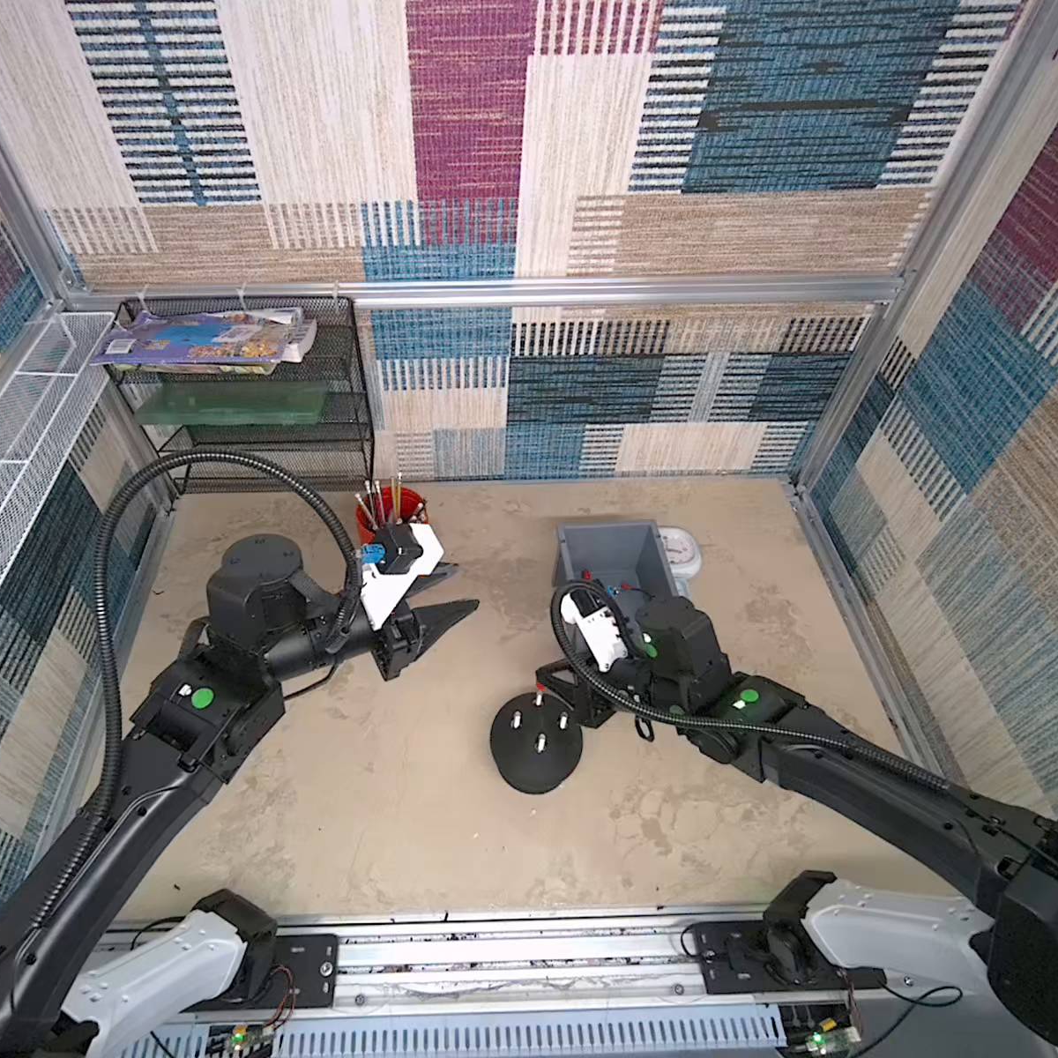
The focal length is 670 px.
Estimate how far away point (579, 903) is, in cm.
79.6
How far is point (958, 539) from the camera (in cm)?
89.9
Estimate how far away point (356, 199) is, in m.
0.866
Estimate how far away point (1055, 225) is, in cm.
73.6
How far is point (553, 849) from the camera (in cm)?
83.5
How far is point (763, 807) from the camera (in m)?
0.865
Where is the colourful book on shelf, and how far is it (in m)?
(256, 341), 0.831 m
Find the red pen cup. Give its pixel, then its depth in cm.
(389, 508), 102.2 cm
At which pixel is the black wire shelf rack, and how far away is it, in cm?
(289, 422), 95.7 cm
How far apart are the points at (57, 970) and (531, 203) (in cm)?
91.5
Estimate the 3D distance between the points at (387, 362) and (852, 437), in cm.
78.8
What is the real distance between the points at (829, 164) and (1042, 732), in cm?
73.2
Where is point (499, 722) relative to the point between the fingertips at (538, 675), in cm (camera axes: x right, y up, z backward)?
-4.2, -7.3, -6.7
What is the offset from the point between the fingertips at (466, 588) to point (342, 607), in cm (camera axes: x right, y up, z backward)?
-10.4, -1.2, 6.9
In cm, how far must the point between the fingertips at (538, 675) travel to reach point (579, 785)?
19.3
